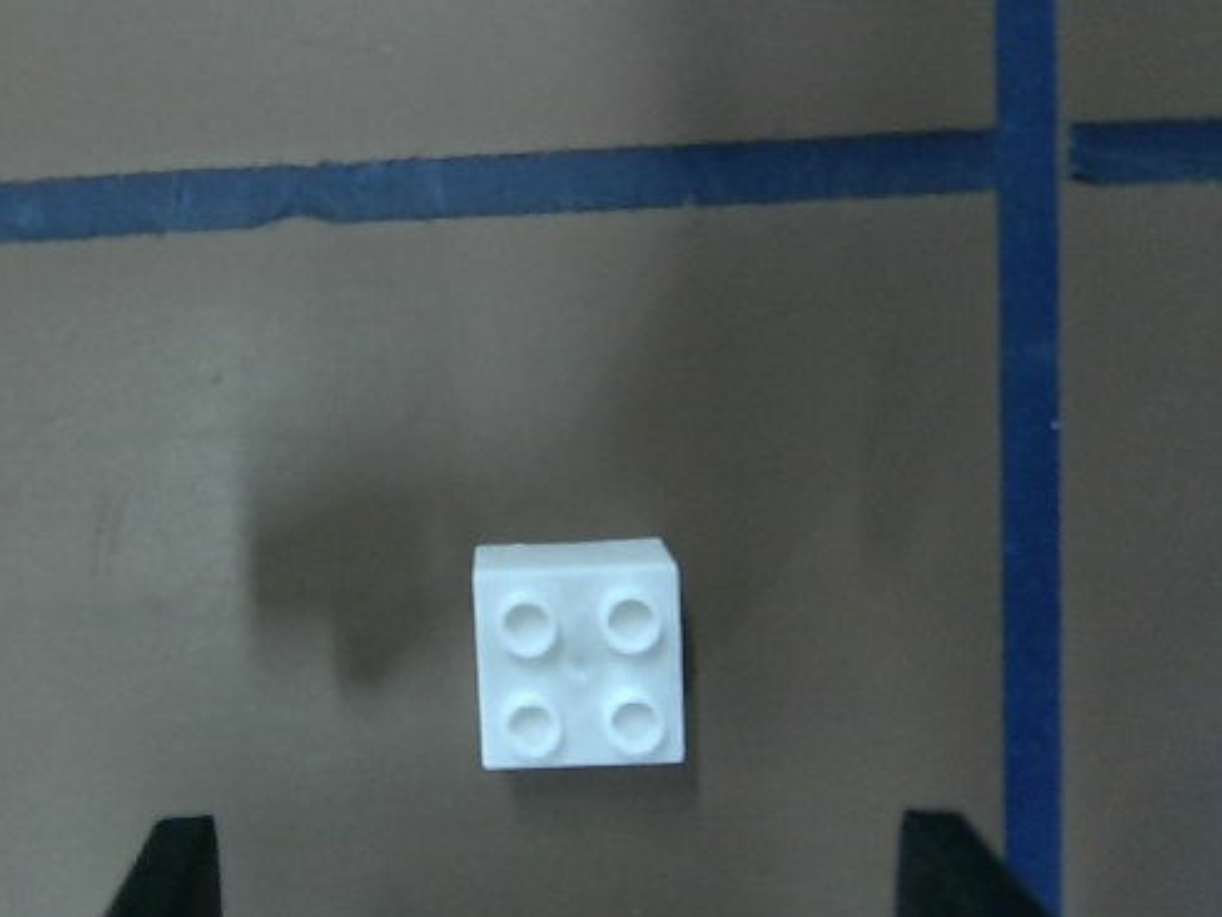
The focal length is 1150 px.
Quick check: the block at <577, 622> wider than 5.7 centimeters? Yes or no?
No
